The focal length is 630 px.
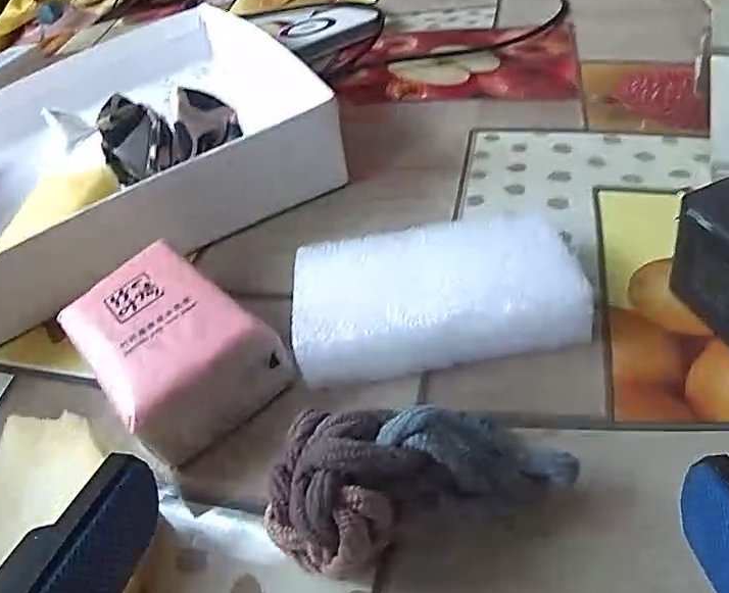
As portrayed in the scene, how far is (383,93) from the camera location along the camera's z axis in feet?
1.134

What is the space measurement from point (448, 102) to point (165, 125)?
15.4 centimetres

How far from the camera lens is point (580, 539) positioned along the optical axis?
5.51 inches

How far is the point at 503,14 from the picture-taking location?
41.9 cm

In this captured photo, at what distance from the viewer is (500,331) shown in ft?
0.590

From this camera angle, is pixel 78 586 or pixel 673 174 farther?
pixel 673 174

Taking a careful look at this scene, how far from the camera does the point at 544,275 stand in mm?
184

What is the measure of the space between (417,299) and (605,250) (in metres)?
0.080

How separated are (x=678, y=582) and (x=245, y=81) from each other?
353 millimetres

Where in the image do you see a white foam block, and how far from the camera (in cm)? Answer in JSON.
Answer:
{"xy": [435, 297], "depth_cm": 18.6}

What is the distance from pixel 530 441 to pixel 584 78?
239 millimetres

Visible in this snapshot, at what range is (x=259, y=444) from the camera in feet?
0.592

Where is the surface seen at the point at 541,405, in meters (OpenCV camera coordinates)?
(0.050, 0.031, 0.173)

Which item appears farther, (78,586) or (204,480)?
(204,480)

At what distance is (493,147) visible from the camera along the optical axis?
0.924 feet

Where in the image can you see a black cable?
(560, 10)

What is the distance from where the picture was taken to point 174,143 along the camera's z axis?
24.2cm

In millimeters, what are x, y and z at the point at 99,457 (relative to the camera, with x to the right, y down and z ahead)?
(-71, 43, 153)

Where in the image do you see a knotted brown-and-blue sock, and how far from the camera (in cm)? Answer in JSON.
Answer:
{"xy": [394, 483], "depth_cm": 13.0}

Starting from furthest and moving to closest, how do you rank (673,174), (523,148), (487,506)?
1. (523,148)
2. (673,174)
3. (487,506)
